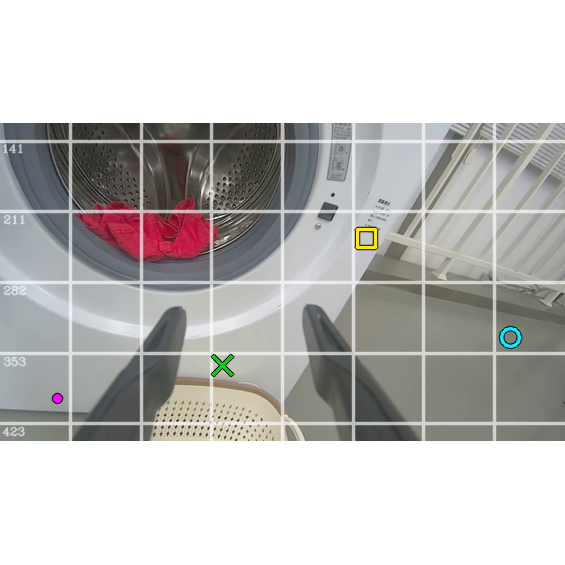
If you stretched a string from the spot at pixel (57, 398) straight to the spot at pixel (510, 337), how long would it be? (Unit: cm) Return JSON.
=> {"estimate_cm": 197.8}
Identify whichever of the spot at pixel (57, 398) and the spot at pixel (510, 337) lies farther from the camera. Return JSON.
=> {"estimate": "spot at pixel (510, 337)"}
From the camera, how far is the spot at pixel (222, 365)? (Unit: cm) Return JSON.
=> {"estimate_cm": 49.8}
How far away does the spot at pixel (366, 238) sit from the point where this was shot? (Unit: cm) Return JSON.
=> {"estimate_cm": 43.4}
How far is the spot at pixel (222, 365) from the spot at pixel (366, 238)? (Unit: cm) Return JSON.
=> {"estimate_cm": 30.8}
